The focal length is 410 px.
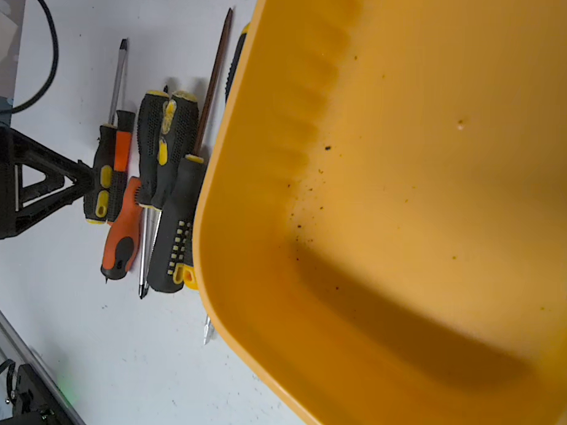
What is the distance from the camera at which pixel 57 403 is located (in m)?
0.403

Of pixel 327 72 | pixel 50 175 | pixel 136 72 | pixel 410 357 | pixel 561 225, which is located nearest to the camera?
pixel 561 225

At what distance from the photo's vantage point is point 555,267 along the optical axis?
17.1cm

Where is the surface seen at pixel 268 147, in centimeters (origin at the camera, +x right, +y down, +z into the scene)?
(-0.8, -2.9, 20.5)

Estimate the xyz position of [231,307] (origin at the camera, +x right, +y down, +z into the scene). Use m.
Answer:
(-0.025, 0.042, 0.192)

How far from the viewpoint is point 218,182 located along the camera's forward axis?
0.191 metres

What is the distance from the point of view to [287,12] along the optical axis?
0.610ft

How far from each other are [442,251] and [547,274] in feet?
0.130

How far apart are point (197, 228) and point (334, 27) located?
0.112 meters

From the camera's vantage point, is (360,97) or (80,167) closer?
(360,97)

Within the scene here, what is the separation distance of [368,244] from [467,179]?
5.3 centimetres

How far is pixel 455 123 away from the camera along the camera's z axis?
19.6 centimetres

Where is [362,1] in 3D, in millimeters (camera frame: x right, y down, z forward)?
(37, -96, 213)

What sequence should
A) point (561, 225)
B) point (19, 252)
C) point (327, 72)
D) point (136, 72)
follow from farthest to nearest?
1. point (19, 252)
2. point (136, 72)
3. point (327, 72)
4. point (561, 225)

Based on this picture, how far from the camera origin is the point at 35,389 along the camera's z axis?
417 mm

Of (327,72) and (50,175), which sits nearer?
(327,72)

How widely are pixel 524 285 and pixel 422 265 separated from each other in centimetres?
4.0

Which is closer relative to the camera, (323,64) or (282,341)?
(282,341)

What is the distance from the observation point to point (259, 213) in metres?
0.214

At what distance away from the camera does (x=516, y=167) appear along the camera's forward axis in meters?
0.181

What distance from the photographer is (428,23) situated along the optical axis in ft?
0.677

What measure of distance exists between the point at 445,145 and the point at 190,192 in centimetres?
15.6

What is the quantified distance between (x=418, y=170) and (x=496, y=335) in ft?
0.246
